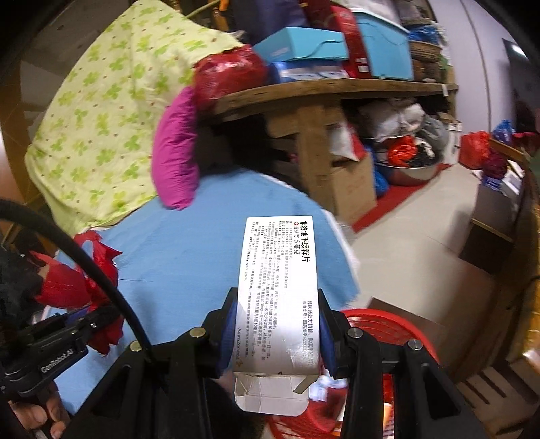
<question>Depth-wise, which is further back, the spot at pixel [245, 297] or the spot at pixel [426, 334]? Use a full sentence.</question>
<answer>Of the spot at pixel [245, 297] and the spot at pixel [426, 334], the camera is farther from the spot at pixel [426, 334].</answer>
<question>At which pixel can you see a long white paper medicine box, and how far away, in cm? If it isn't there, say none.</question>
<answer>[278, 270], 11 cm</answer>
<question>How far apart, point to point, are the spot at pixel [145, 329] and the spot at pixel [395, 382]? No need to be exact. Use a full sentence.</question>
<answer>The segment joining the spot at pixel [145, 329] and the spot at pixel [395, 382] has a length of 34 cm.</answer>
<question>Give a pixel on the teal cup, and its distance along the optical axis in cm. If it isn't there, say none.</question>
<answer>none</answer>
